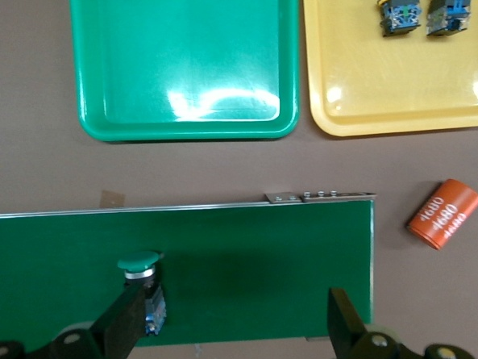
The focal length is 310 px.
The green-capped button @ (135, 263), when compared with the orange cylinder @ (452, 204) in the photo, sits on the left.
The green-capped button @ (135, 263) is the target; the vertical direction the orange cylinder @ (452, 204) needs to travel in the image is down.
The orange cylinder @ (452, 204), as compared with the green tray @ (176, 64), is found further to the right in the image.
